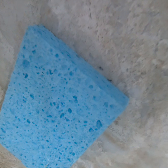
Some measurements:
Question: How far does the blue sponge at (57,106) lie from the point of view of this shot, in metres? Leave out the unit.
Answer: 0.123

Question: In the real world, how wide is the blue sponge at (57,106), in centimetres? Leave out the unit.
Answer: 7.5

